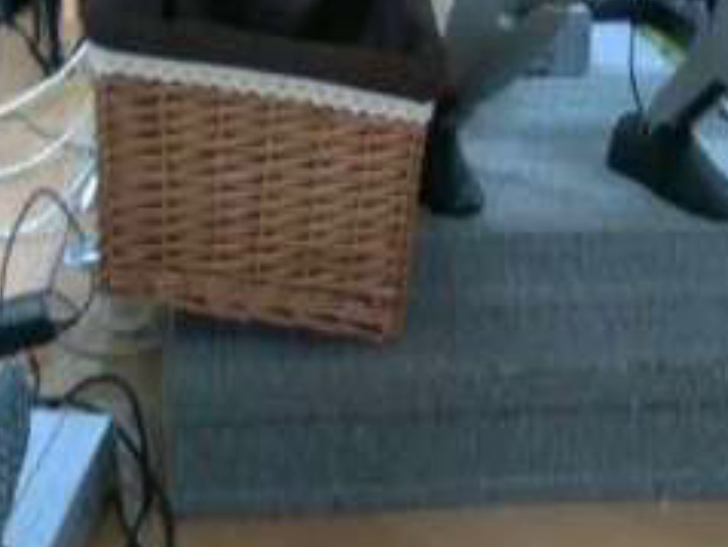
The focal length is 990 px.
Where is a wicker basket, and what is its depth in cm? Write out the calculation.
Pixel: (258, 194)
Edges: (101, 175), (413, 220)
Size in pixels = √((413 − 101)² + (220 − 175)²) = 315 px
True size ≈ 28.8 cm
Depth = focal length × true size / size in pixels = 990 × 28.8 / 315 = 90.5 cm
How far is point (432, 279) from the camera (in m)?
1.068
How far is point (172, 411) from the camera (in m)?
0.929
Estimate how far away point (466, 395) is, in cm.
94.3
